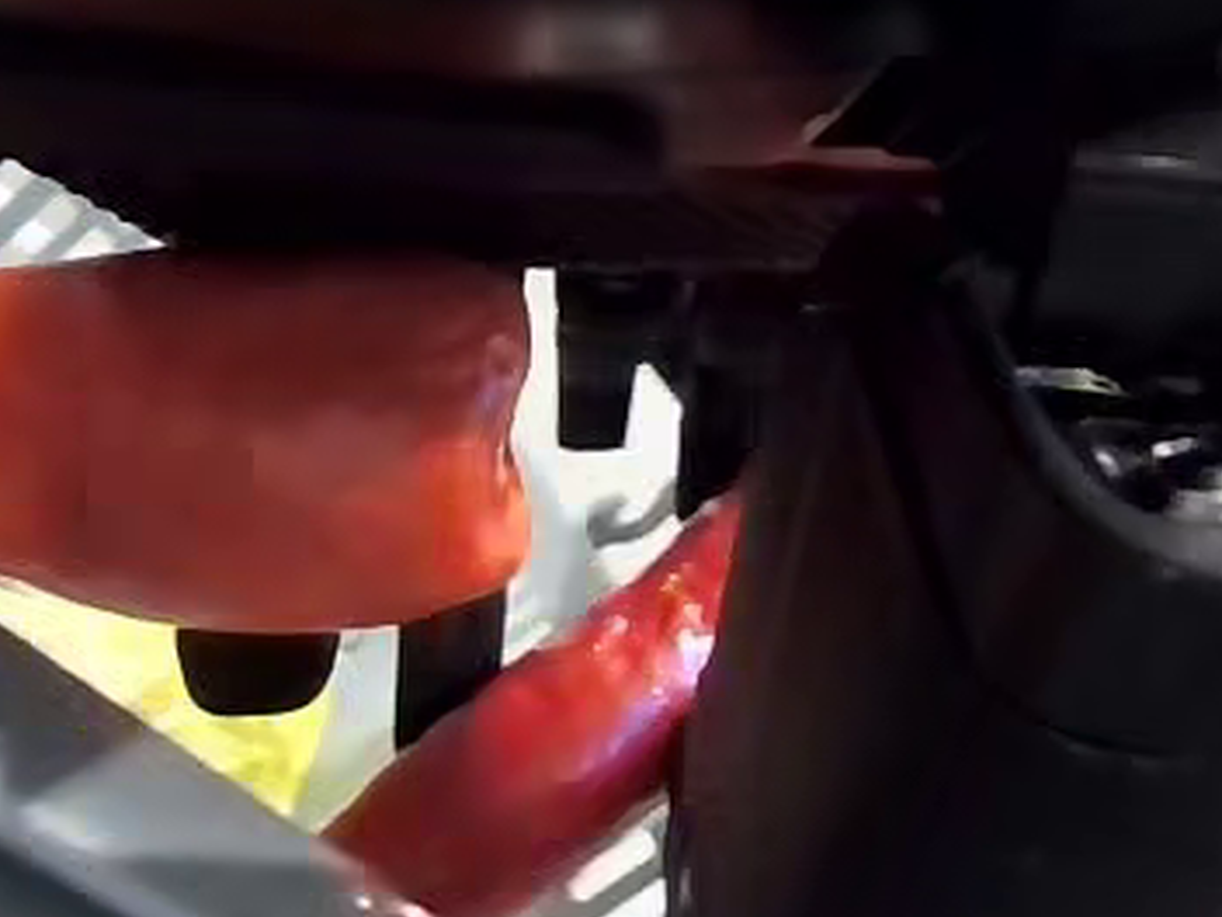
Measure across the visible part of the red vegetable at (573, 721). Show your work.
True size: about 2.3 cm
Opposite edges: (522, 659), (643, 807)
Size in pixels = sqrt((643 - 522)^2 + (807 - 659)^2) = 191 px
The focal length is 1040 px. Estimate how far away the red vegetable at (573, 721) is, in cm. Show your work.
Depth = focal length * true size / size in pixels = 1040 * 2.3 / 191 = 12.5 cm
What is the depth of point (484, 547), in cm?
9.6
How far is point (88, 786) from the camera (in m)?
0.074
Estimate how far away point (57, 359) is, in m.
0.090
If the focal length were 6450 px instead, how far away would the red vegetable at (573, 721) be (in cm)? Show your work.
Depth = focal length * true size / size in pixels = 6450 * 2.3 / 191 = 77.7 cm
